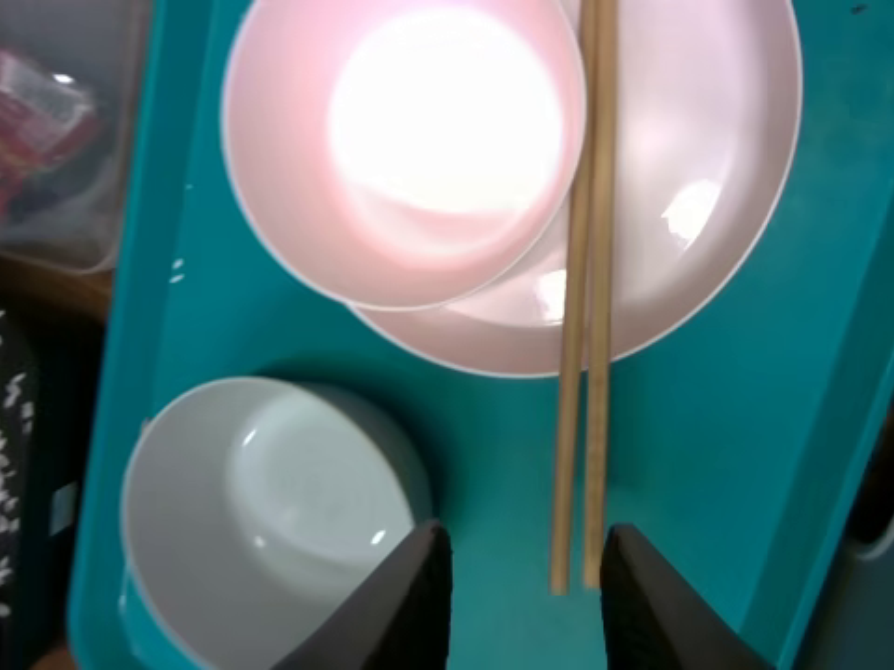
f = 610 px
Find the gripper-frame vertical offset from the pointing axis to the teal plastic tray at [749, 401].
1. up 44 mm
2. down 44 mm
2. down 44 mm
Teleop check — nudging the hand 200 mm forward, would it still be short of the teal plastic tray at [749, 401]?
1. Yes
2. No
2. No
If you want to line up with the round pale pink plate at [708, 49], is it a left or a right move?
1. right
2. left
1. right
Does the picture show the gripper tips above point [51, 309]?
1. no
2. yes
1. no
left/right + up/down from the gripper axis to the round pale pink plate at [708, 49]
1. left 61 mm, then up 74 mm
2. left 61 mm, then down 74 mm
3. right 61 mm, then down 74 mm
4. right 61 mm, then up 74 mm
4. right 61 mm, then up 74 mm
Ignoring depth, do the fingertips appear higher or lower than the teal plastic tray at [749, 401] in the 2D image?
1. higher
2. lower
2. lower
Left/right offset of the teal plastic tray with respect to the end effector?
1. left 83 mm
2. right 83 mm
2. right 83 mm
